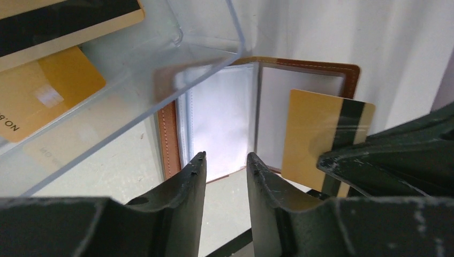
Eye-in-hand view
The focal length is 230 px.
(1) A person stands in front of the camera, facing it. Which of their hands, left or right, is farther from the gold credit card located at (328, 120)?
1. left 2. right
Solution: 2
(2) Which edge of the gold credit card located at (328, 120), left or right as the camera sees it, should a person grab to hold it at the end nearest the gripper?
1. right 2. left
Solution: 2
